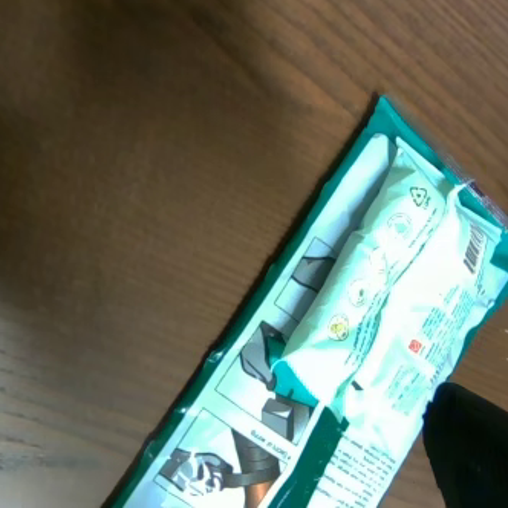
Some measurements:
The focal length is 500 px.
Give me the in-plane correction for aiming the gripper at the green packet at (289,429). -> 4.4 centimeters to the right, 11.1 centimeters down
would 4 centimeters of forward travel leave the gripper short of the green packet -> yes
